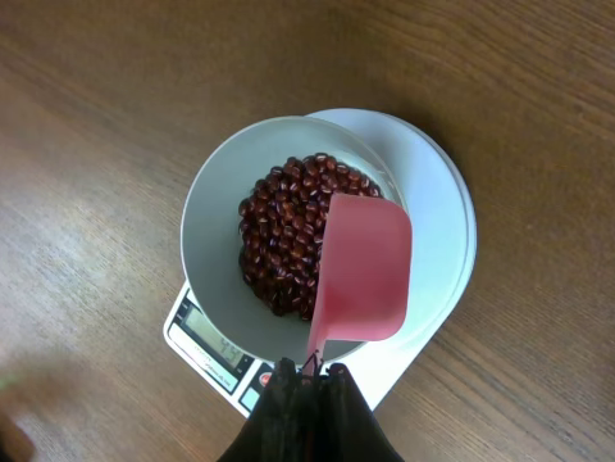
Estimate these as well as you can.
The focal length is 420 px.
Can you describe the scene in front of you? I'm looking down at a brown wooden table with a white digital scale on it. A pale round bowl holding shiny dark red-brown beans sits on the scale. A pink scoop-like utensil is held over the bowl, with dark gripper parts at the bottom of my view.
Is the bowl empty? No, it isn't.
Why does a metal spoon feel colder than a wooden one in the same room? Metal conducts heat away from the skin faster than wood does, so it feels colder.
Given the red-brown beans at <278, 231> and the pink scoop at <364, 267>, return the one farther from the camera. the red-brown beans
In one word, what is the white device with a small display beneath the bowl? Scale
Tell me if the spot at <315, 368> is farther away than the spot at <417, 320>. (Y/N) N
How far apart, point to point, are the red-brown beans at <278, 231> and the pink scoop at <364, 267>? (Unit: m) around 0.125 meters
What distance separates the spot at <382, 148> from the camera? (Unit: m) around 0.228 meters
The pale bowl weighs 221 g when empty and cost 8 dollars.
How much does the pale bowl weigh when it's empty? The pale bowl weighs 221 g when empty.
